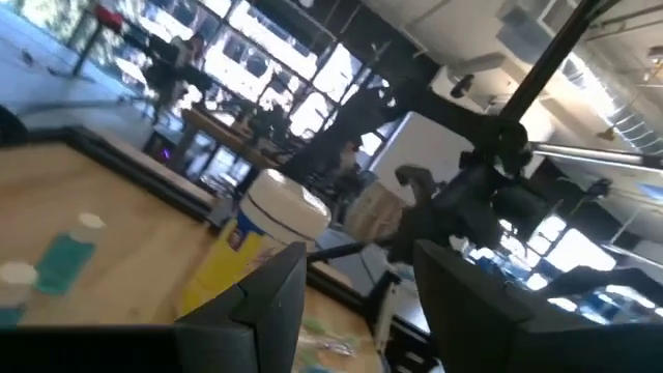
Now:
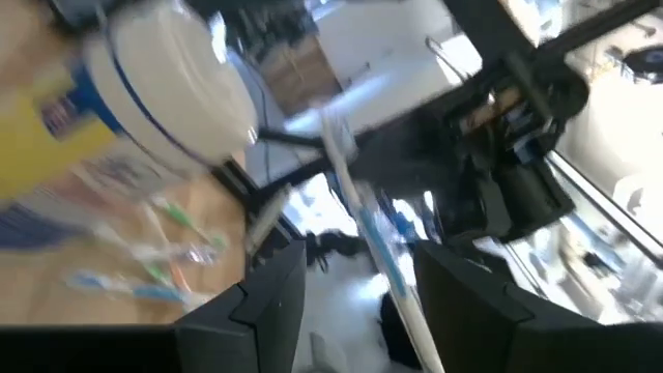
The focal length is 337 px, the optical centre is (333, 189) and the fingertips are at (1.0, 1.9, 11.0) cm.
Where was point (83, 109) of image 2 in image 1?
[245, 230]
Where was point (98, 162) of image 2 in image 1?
[257, 256]
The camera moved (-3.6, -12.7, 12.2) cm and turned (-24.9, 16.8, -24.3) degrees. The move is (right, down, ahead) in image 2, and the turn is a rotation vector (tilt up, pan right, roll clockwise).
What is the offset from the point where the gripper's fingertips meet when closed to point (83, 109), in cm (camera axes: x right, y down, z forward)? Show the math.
Same point in image 1: (245, 230)
Lens distortion: small
Corrected for the turn = (245, 230) rotated by (24.9, -16.8, 24.3) degrees = (140, 4)
Parallax in y = 4 - 109 = -105 px
Pixels from centre = 4 - 189 = -185 px
Depth = (focal length · move down - pixels from centre · move ahead) / parallax = (337 · (-12.7) - (-185) · 12.2) / (-105) = (-4279.9 - (-2257)) / (-105) = -2022.9 / (-105) = 19.3 cm
Right of the camera ≈ -14.6 cm
Down from the camera ≈ -4.7 cm
From the fingertips = (right, down, depth) - fingertips = (-14.6, -4.7, 19.3) - (1.0, 1.9, 11.0) = (-15.6, -6.6, 8.3) cm
Between the fingers? no
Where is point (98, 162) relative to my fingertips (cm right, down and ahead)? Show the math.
Same point in image 1: (257, 256)
Lens distortion: small
Corrected for the turn = (257, 256) rotated by (24.9, -16.8, 24.3) degrees = (148, 42)
Parallax in y = 42 - 162 = -120 px
Pixels from centre = 42 - 189 = -147 px
Depth = (focal length · move down - pixels from centre · move ahead) / parallax = (337 · (-12.7) - (-147) · 12.2) / (-120) = (-4279.9 - (-1793.4)) / (-120) = -2486.5 / (-120) = 20.7 cm
Right of the camera ≈ -14.6 cm
Down from the camera ≈ -1.7 cm
From the fingertips = (right, down, depth) - fingertips = (-14.6, -1.7, 20.7) - (1.0, 1.9, 11.0) = (-15.6, -3.6, 9.7) cm
Between the fingers? no
